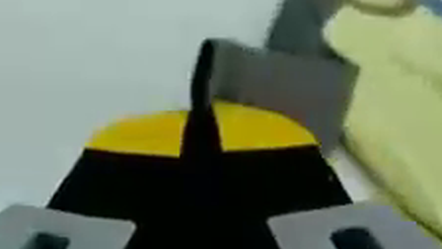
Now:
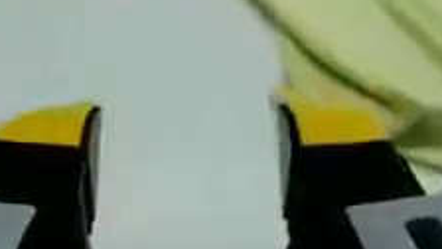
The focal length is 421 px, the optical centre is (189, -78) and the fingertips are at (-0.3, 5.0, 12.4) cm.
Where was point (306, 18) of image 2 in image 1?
[407, 167]
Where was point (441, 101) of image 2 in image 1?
out of view
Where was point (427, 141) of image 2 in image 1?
out of view
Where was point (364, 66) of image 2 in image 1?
out of view
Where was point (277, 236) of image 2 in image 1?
out of view
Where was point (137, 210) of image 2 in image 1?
out of view
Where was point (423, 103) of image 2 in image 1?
out of view
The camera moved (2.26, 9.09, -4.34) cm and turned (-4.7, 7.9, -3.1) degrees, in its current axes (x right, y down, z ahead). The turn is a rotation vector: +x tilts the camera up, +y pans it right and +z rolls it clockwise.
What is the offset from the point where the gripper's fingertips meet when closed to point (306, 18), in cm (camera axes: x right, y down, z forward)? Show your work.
Match in image 1: (407, 167)
Lens distortion: too large to triangulate
Depth by eye ~ 30.8 cm
Right of the camera ~ 9.0 cm
Down from the camera ~ 7.4 cm
Offset = (right, down, depth) - fingertips = (9.0, 7.4, 30.8) - (-0.3, 5.0, 12.4) = (9.3, 2.4, 18.4) cm
Is that point where the fingertips would close? no
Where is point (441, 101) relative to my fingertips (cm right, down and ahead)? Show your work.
Match in image 1: out of view, so can't triangulate
Depth by eye ~ 22.9 cm
Right of the camera ~ 17.0 cm
Down from the camera ~ 12.2 cm
Offset = (right, down, depth) - fingertips = (17.0, 12.2, 22.9) - (-0.3, 5.0, 12.4) = (17.3, 7.2, 10.5) cm
Is that point where the fingertips would close? no
